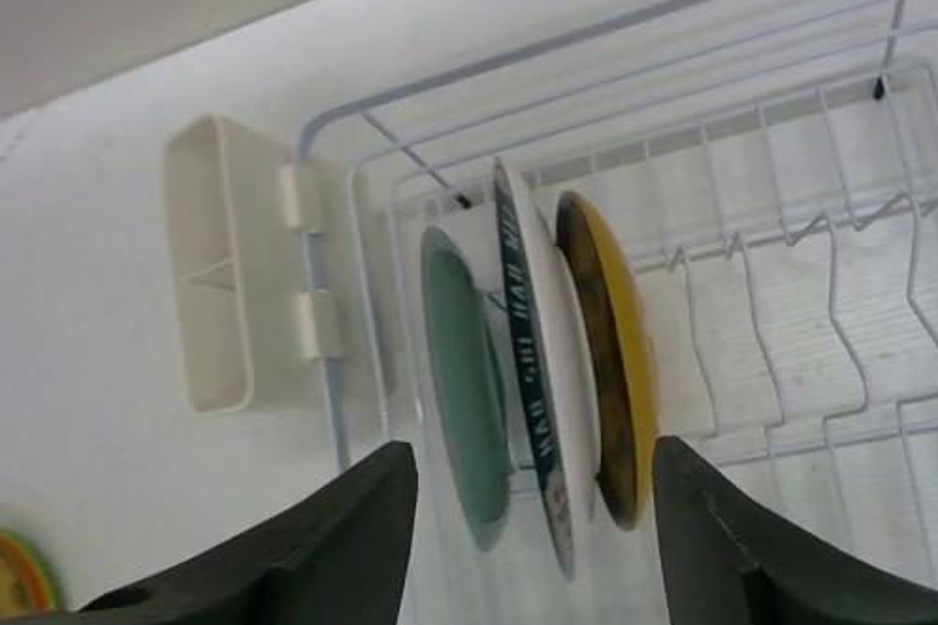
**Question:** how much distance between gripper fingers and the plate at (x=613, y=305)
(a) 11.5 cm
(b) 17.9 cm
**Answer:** (a) 11.5 cm

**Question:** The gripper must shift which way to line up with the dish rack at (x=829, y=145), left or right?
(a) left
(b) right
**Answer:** (b) right

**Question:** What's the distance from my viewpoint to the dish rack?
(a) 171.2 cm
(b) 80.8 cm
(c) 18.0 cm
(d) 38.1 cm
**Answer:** (d) 38.1 cm

